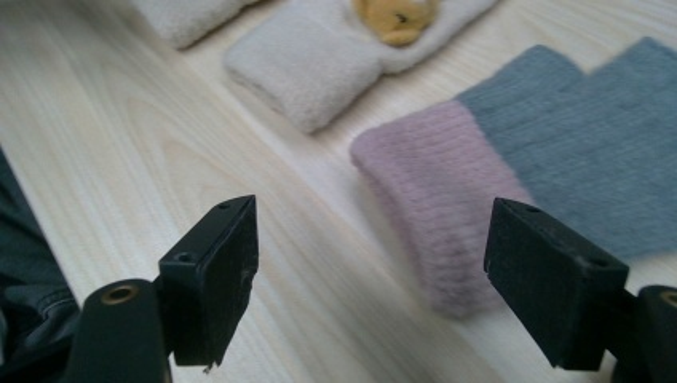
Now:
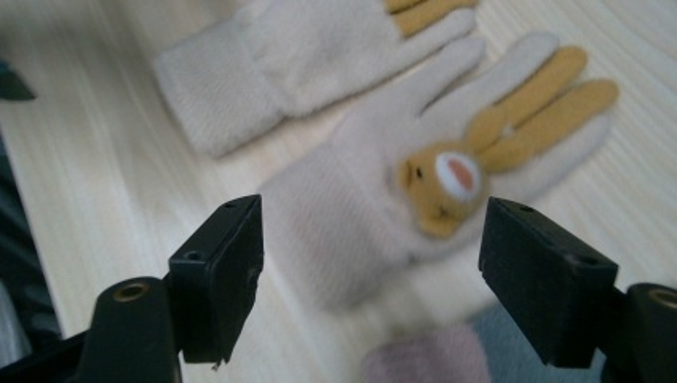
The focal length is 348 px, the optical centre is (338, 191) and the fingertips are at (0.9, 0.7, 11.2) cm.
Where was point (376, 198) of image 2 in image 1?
[338, 31]
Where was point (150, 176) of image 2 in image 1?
[121, 78]
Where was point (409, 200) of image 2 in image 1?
[368, 26]
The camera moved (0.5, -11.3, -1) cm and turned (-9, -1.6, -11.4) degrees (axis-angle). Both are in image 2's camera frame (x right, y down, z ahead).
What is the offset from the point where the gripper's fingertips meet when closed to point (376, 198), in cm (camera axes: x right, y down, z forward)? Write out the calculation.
Same point in image 1: (338, 31)
Lens distortion: small
Corrected for the turn = (338, 31) rotated by (9, 1.6, 11.4) degrees = (388, -36)
Shift in y = -36 - 198 = -234 px
Pixels from centre = -36 - 191 = -227 px
Depth = (focal length * move down - pixels from centre * move ahead) / shift = (348 * (-11.3) - (-227) * (-1)) / (-234) = (-3932.4 - 227) / (-234) = -4159.4 / (-234) = 17.8 cm
Right of the camera = (x - centre x) * depth / focal length = (376 - 338) * 17.8 / 348 = 1.9 cm
Down from the camera = (y - centre y) * depth / focal length = (198 - 191) * 17.8 / 348 = 0.4 cm
From the fingertips = (right, down, depth) - fingertips = (1.9, 0.4, 17.8) - (0.9, 0.7, 11.2) = (1.0, -0.3, 6.6) cm
Between the fingers? no
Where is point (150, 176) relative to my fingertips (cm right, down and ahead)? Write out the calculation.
Same point in image 1: (121, 78)
Lens distortion: small
Corrected for the turn = (121, 78) rotated by (9, 1.6, 11.4) degrees = (152, -27)
Shift in y = -27 - 176 = -203 px
Pixels from centre = -27 - 191 = -218 px
Depth = (focal length * move down - pixels from centre * move ahead) / shift = (348 * (-11.3) - (-218) * (-1)) / (-203) = (-3932.4 - 218) / (-203) = -4150.4 / (-203) = 20.4 cm
Right of the camera = (x - centre x) * depth / focal length = (150 - 338) * 20.4 / 348 = -11.0 cm
Down from the camera = (y - centre y) * depth / focal length = (176 - 191) * 20.4 / 348 = -0.9 cm
From the fingertips = (right, down, depth) - fingertips = (-11.0, -0.9, 20.4) - (0.9, 0.7, 11.2) = (-11.9, -1.6, 9.2) cm
Between the fingers? no
